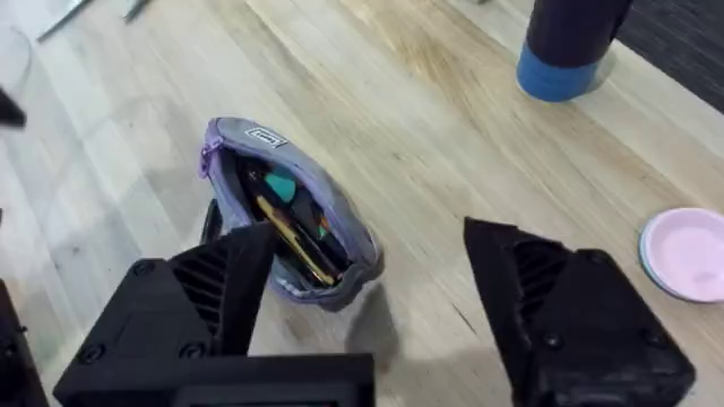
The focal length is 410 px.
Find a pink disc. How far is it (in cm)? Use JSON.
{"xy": [682, 247], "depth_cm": 35.5}
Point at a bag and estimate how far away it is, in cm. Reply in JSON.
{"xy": [242, 143], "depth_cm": 37.3}
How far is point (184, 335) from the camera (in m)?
0.12
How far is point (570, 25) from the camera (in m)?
0.33
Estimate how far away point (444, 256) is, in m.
0.40
